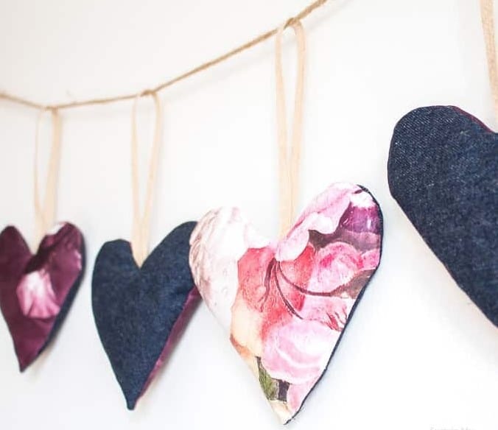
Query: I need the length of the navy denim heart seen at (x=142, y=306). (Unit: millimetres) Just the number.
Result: 107
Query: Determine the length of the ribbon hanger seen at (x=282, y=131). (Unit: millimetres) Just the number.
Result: 111
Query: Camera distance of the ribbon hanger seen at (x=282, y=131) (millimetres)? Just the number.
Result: 483
